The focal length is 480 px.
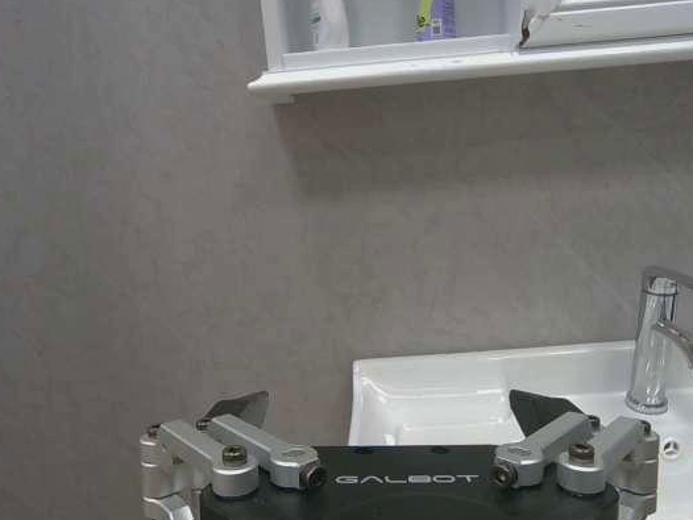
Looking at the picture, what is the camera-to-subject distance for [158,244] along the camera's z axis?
0.664 meters

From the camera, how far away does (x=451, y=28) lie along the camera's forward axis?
0.541 m

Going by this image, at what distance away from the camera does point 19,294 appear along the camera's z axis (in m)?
0.690

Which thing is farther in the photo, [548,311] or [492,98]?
[548,311]

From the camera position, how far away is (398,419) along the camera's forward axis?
641 millimetres

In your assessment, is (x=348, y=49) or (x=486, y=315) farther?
(x=486, y=315)

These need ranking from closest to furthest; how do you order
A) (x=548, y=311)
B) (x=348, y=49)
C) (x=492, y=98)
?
(x=348, y=49)
(x=492, y=98)
(x=548, y=311)

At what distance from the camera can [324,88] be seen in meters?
0.528

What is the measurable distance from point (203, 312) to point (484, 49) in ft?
1.634

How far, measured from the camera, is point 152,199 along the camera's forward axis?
2.133 ft

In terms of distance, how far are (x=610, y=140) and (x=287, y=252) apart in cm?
44.9

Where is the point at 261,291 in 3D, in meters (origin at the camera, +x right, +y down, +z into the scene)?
(-0.120, 0.045, 0.675)

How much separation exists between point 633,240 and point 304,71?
19.06 inches

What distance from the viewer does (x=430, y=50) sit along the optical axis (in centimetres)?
52.0

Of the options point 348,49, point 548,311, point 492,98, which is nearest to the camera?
point 348,49

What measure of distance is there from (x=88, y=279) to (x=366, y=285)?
0.399m

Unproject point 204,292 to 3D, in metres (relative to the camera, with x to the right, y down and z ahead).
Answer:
(-0.201, 0.047, 0.678)

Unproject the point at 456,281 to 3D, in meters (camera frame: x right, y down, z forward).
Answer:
(0.154, 0.030, 0.660)

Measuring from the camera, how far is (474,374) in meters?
0.662

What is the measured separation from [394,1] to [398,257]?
320 mm

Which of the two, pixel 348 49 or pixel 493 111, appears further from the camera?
pixel 493 111

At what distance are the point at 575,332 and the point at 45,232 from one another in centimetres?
76.4

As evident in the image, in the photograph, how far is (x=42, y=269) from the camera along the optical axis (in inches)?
26.77
